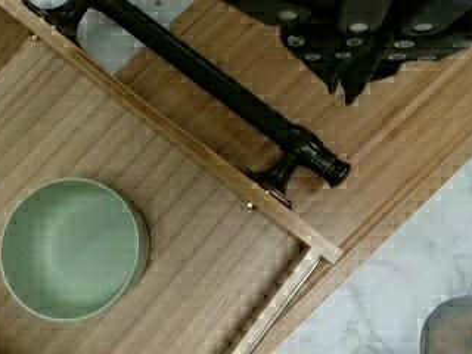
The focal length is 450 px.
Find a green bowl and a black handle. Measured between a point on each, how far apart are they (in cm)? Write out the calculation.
Green bowl: at (70, 247), depth ≈ 41.0 cm
Black handle: at (229, 89), depth ≈ 37.3 cm
Gap across the image ≈ 19.8 cm
Depth gap = 41.0 - 37.3 = 3.7 cm
Total distance = √(gap across the image² + depth gap²) = √(19.8² + 3.7²) = 20.1 cm
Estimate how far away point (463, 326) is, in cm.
35.7
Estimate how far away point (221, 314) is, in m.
0.400
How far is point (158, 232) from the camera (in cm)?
41.2
